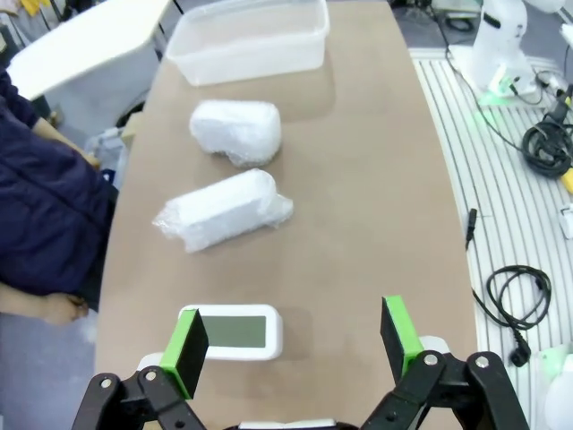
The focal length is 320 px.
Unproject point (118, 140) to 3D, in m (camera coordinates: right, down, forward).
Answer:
(-1.045, -0.487, 1.767)

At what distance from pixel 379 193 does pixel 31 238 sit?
645 millimetres

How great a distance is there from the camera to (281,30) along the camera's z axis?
69.3cm

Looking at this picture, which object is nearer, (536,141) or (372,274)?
(372,274)

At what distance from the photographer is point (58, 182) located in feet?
1.757

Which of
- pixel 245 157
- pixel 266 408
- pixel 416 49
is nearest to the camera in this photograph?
pixel 266 408

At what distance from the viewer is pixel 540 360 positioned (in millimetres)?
437

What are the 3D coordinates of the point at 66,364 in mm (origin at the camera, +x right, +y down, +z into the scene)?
(-1274, 827, 1421)

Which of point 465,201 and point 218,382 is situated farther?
point 465,201

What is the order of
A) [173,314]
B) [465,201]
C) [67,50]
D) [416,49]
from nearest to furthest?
[173,314]
[465,201]
[416,49]
[67,50]

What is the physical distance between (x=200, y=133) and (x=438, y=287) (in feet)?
1.442

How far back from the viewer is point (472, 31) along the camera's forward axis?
1872mm

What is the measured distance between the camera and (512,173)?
0.606 metres

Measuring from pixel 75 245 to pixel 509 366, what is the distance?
89.5 cm

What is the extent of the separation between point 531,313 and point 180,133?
0.759 meters

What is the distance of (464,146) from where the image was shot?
65.0cm

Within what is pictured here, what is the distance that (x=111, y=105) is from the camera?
210.0 centimetres

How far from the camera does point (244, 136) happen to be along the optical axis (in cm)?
48.2

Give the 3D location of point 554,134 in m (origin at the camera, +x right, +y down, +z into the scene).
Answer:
(0.653, -0.209, 0.587)

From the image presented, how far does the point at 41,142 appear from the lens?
0.511 meters

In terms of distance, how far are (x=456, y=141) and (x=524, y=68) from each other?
30.9 centimetres

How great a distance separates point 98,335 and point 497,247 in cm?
75.3

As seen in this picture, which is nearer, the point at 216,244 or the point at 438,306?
the point at 438,306
